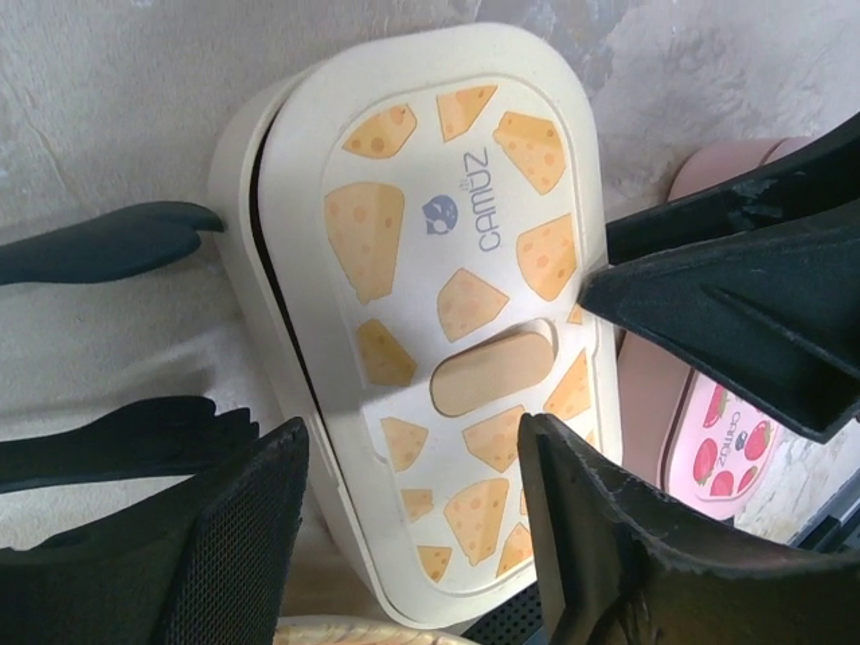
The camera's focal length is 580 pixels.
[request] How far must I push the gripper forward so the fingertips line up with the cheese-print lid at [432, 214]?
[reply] 4.2 centimeters.
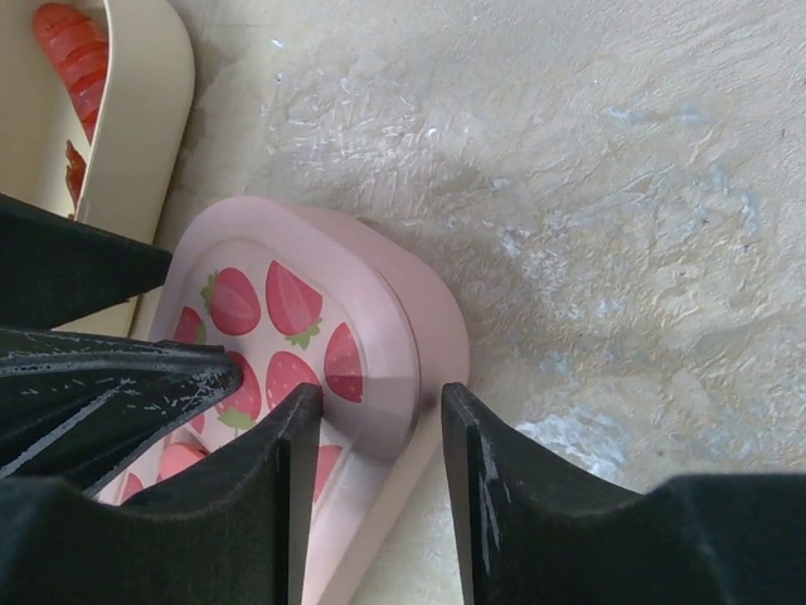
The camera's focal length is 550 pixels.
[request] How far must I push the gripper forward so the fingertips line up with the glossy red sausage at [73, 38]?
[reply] 16.2 centimeters.
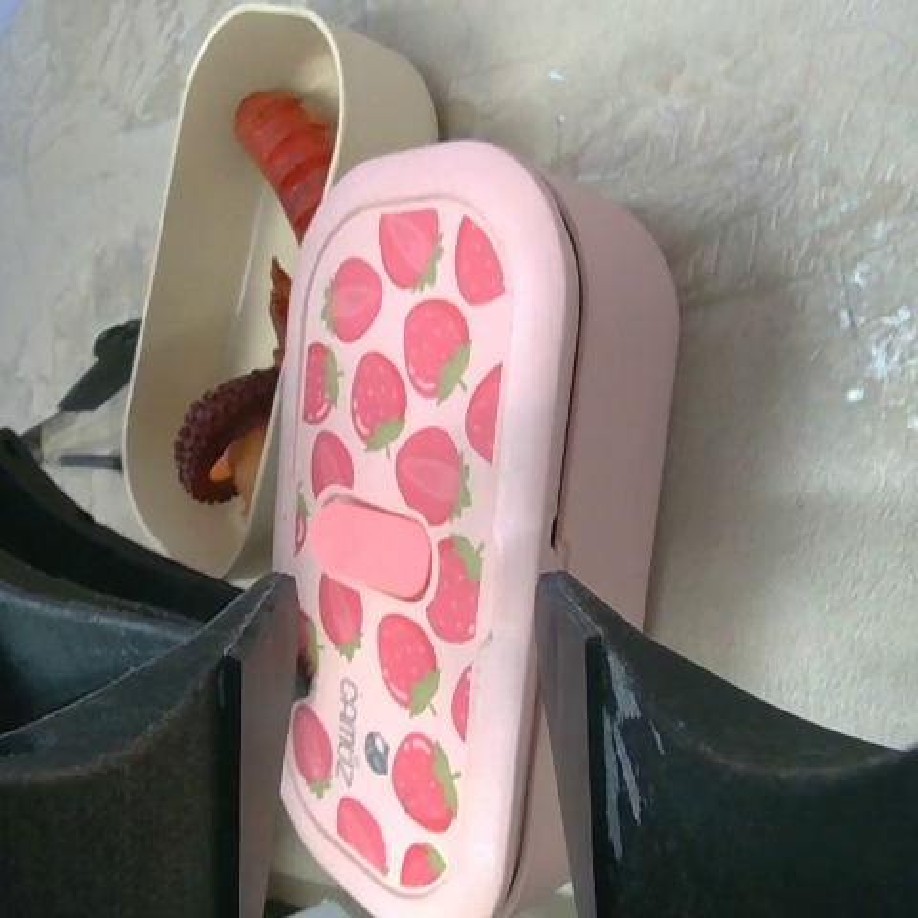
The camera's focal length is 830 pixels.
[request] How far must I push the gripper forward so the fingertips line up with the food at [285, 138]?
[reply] 18.0 centimeters.
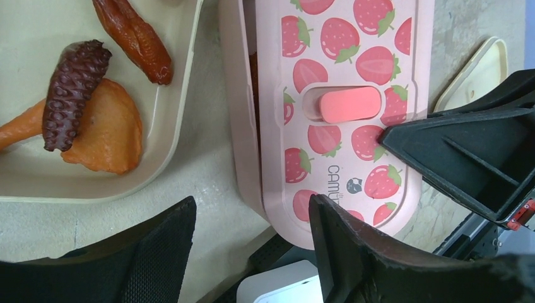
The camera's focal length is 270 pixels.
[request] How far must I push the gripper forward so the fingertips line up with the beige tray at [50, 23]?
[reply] 6.1 centimeters.
